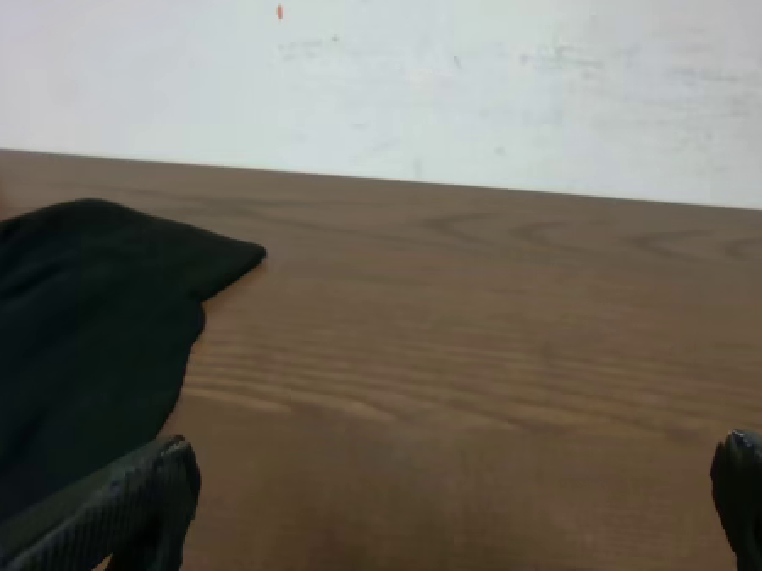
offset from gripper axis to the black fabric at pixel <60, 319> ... 10 in left, 5 in down
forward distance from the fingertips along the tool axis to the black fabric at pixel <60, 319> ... 9 in
